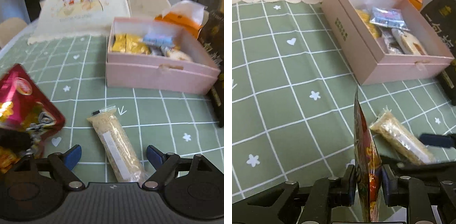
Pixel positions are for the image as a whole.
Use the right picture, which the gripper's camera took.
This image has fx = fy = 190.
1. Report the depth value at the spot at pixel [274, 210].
67 millimeters.
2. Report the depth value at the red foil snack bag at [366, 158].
111 millimeters.
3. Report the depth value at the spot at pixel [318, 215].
66 millimeters.
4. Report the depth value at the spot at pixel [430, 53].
367 millimeters.
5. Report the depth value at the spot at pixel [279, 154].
194 millimeters.
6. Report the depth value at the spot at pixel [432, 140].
253 millimeters.
